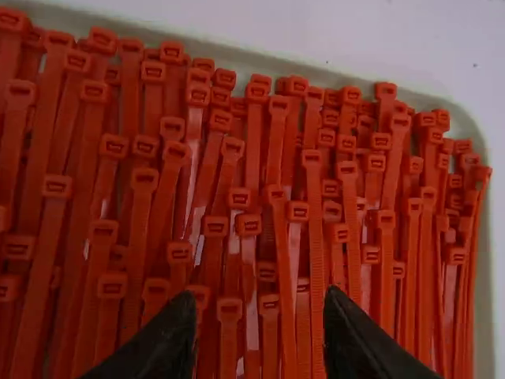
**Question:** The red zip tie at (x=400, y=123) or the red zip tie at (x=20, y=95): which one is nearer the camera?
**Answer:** red zip tie at (x=20, y=95)

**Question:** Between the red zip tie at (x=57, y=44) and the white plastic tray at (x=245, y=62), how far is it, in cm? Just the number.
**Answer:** 7

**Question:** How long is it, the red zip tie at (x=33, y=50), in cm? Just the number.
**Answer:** 2

